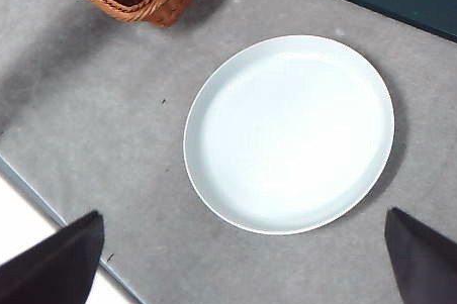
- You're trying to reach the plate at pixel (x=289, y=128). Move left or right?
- Right
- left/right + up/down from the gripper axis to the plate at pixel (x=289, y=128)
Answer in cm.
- 4.0 cm right; 8.6 cm down
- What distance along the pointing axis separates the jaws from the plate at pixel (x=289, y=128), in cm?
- Approx. 26.9 cm
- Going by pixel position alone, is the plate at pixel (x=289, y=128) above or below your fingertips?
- Above
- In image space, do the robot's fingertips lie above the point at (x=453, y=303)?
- Yes
